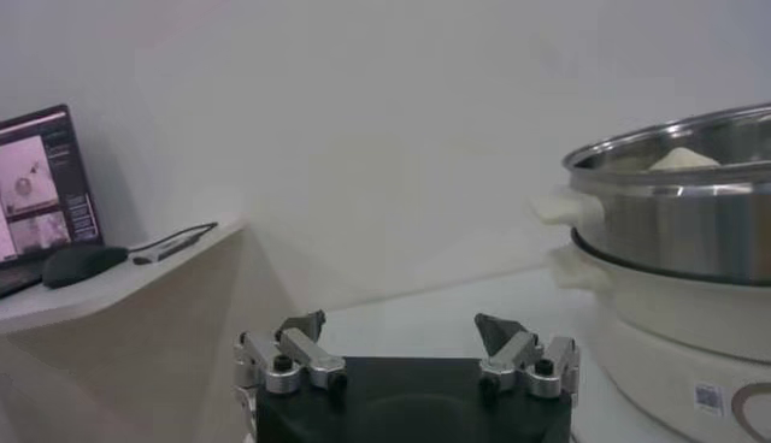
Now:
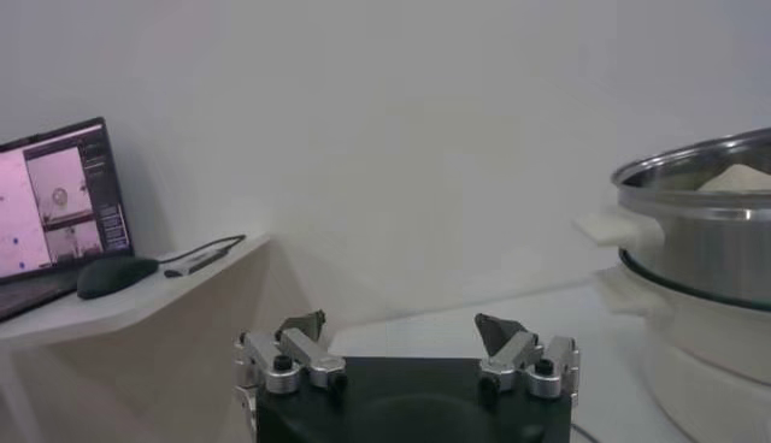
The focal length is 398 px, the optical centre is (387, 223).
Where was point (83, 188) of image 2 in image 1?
[48, 177]
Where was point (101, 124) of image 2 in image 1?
[65, 112]
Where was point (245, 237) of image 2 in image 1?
[216, 225]
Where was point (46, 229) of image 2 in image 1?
[10, 220]
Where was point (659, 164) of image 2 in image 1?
[609, 148]
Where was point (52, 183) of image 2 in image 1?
[14, 173]
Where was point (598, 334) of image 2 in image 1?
[557, 310]
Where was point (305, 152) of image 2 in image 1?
[276, 139]
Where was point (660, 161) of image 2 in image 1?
[610, 146]
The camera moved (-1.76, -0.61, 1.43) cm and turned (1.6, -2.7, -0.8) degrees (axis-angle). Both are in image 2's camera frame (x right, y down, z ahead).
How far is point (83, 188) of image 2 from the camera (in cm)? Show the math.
Match in image 1: (48, 177)
Lens distortion: small
With the camera's turn undone = (48, 177) rotated by (-1.6, 2.7, 0.8) degrees = (81, 185)
Parallax in y = 185 - 188 = -3 px, too small to triangulate
Estimated depth ≈ 71.1 cm
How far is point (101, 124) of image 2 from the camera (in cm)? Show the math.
Match in image 1: (65, 112)
Lens distortion: small
With the camera's turn undone = (65, 112) rotated by (-1.6, 2.7, 0.8) degrees = (99, 123)
Parallax in x = 99 - 101 = -2 px, too small to triangulate
Estimated depth ≈ 69.6 cm
